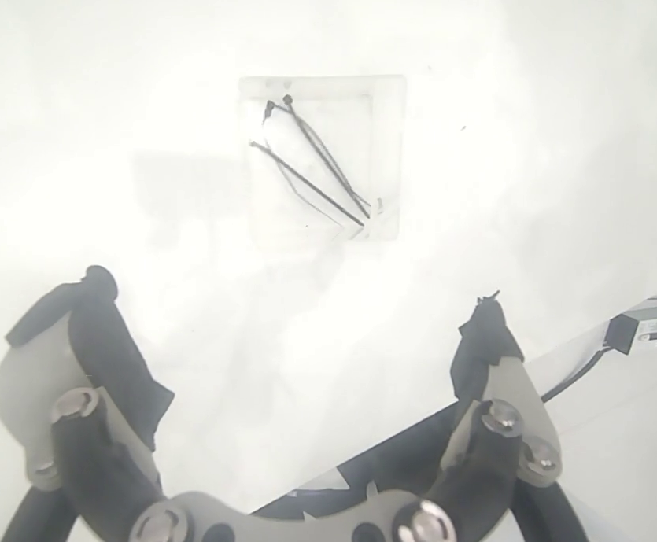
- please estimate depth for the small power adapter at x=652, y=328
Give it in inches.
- 50.6 inches.
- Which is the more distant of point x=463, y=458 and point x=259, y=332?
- The more distant is point x=259, y=332.
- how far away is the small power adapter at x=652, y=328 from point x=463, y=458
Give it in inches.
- It's about 64.1 inches.
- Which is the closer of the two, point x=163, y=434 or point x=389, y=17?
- Should be point x=389, y=17.
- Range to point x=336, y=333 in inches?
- 11.3 inches.
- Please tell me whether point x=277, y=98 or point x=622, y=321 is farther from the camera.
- Point x=622, y=321 is further.
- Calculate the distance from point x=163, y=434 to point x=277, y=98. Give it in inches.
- They're about 10.6 inches apart.
